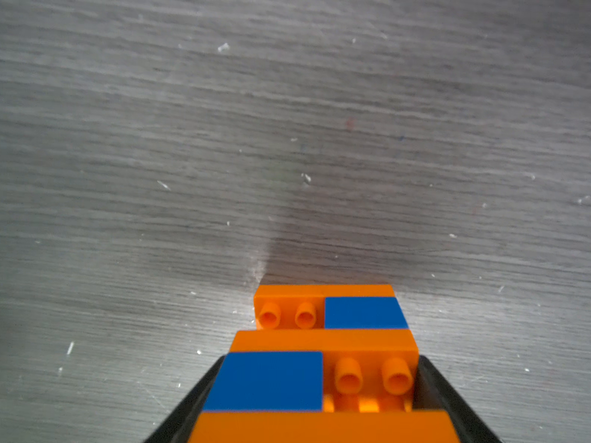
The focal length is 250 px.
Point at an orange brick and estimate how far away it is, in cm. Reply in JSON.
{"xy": [413, 429], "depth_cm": 5.6}
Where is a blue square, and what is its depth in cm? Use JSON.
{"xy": [262, 380], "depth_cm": 6.7}
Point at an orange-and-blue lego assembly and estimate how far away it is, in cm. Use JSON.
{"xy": [326, 359], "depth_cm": 7.7}
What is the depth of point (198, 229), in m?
0.11
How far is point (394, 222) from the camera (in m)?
0.11
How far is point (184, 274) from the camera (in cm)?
12.0
